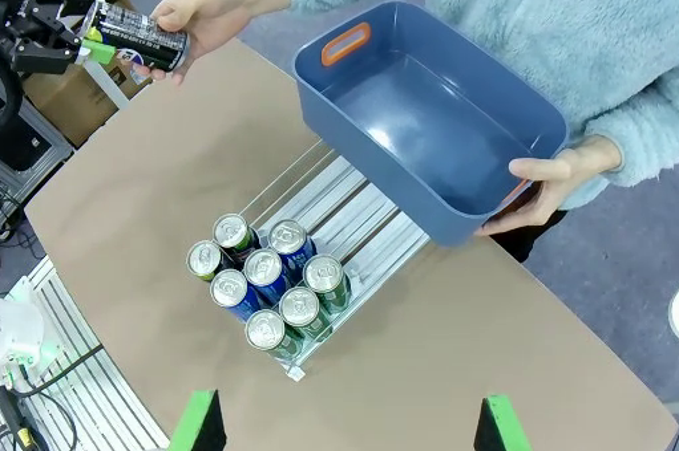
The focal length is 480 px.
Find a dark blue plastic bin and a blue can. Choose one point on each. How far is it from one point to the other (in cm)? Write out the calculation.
Dark blue plastic bin: pixel (403, 94), depth ~ 59.7 cm
Blue can: pixel (231, 292), depth ~ 61.7 cm
Gap across the image ~ 34.5 cm
Depth gap = 61.7 - 59.7 = 2.0 cm
Distance = sqrt(gap across the image**2 + depth gap**2) = sqrt(34.5**2 + 2.0**2) = 34.6 cm
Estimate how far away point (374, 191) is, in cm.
78.7
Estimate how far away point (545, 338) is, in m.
0.693
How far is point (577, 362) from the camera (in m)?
0.677
